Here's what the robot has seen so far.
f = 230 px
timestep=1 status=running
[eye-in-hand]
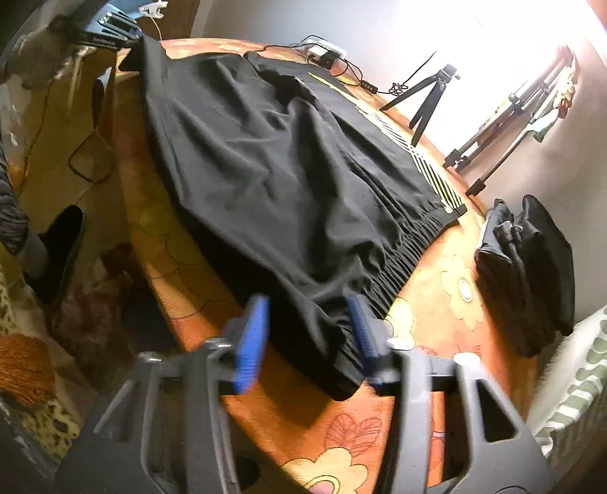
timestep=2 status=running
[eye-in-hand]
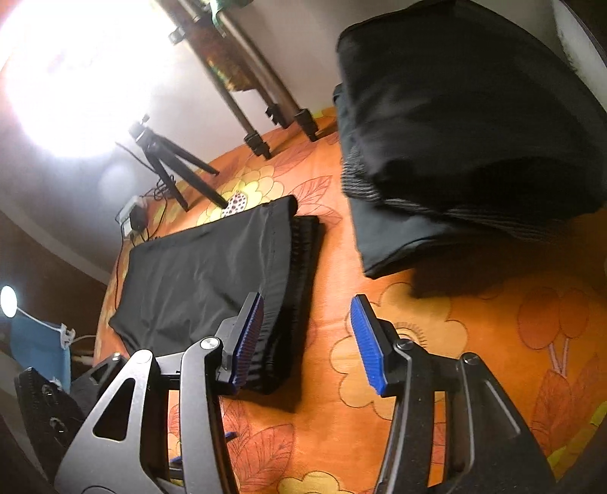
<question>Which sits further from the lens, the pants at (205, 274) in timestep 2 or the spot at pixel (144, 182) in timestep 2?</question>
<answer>spot at pixel (144, 182) in timestep 2</answer>
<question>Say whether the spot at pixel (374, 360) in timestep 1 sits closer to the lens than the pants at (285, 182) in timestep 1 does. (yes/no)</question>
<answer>yes</answer>
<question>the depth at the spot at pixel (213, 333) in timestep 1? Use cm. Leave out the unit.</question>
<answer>11.5</answer>
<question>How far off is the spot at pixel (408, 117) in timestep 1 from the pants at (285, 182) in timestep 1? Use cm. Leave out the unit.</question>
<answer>54.3</answer>
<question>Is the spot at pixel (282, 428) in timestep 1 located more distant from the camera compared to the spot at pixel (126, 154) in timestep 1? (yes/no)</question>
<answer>no</answer>
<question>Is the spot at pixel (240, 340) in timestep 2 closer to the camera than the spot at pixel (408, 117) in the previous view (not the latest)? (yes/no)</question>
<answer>yes</answer>
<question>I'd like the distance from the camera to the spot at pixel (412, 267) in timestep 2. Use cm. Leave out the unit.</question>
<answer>16.8</answer>
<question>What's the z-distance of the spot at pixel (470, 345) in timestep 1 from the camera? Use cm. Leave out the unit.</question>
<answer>19.4</answer>
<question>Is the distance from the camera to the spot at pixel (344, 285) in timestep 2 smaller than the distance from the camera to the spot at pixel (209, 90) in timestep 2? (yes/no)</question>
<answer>yes</answer>
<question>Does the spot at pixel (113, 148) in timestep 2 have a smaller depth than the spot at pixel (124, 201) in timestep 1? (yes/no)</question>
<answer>no</answer>
